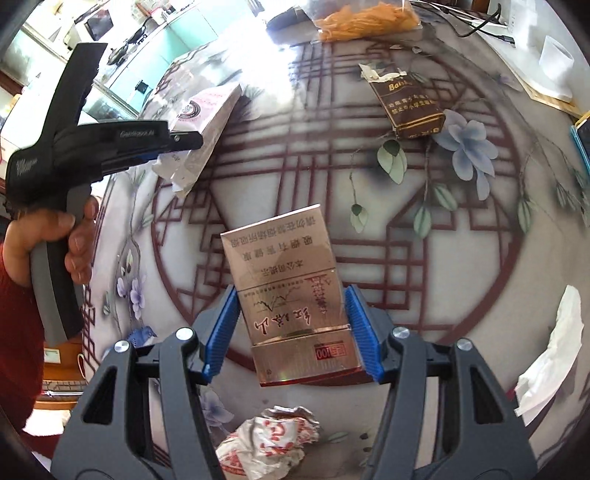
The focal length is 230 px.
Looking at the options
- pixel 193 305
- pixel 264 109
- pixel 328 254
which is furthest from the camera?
pixel 264 109

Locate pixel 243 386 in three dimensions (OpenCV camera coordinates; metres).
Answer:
(-0.043, 0.132, 0.159)

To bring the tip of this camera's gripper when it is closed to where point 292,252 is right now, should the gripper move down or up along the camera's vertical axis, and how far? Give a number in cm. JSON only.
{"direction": "up", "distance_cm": 2.6}

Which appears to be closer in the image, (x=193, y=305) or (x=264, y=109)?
(x=193, y=305)

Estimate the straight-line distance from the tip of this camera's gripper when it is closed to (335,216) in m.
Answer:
0.07

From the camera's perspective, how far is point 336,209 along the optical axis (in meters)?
0.17

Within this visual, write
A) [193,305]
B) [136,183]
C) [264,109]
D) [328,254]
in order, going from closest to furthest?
[328,254] < [193,305] < [264,109] < [136,183]

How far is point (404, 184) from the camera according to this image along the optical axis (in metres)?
0.16

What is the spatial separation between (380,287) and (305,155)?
130 millimetres

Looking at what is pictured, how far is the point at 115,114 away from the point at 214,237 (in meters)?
1.95

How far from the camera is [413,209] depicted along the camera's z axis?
0.15 meters

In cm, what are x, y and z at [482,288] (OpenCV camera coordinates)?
(13.8, 4.2, 12.0)

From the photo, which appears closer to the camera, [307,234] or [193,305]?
[307,234]

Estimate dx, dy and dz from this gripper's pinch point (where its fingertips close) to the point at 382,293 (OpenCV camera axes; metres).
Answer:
(0.061, 0.007, 0.018)

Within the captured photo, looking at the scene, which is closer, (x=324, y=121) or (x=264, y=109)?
(x=324, y=121)

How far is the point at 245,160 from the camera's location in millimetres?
223

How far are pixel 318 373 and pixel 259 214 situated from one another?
0.456ft

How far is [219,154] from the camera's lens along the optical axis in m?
0.24

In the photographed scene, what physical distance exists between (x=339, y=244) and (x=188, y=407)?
145mm

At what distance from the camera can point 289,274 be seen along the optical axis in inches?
4.32

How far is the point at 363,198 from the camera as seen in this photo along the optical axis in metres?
0.17

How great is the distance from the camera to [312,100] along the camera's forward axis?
0.715ft

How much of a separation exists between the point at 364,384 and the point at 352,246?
0.11 meters

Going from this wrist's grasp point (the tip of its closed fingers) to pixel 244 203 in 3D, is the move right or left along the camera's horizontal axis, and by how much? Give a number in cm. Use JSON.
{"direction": "left", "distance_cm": 4.7}

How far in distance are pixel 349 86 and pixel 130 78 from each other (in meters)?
2.23

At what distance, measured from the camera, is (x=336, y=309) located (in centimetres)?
10.4

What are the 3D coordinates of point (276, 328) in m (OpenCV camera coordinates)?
(-0.009, 0.048, 0.106)
